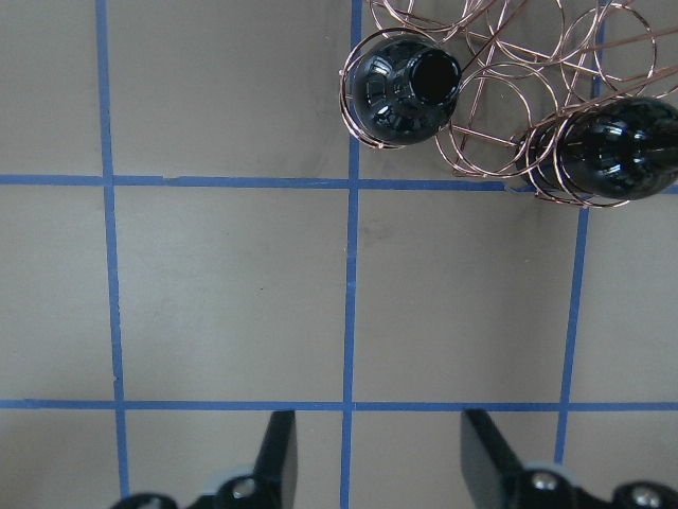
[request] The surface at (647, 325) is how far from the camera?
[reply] 52.7 cm from the camera.
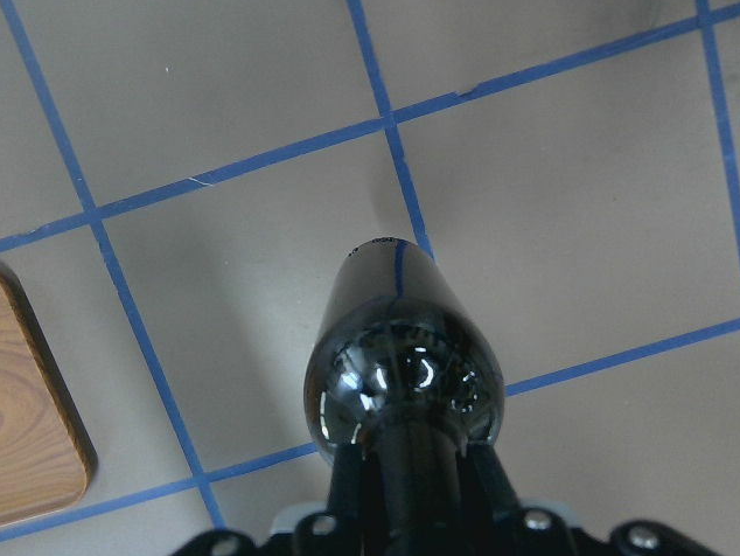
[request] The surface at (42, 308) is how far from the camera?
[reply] 44.2 cm from the camera.
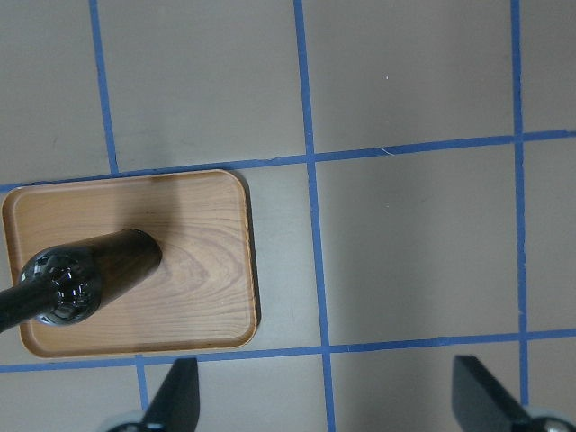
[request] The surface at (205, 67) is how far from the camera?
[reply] 49.7 cm from the camera.
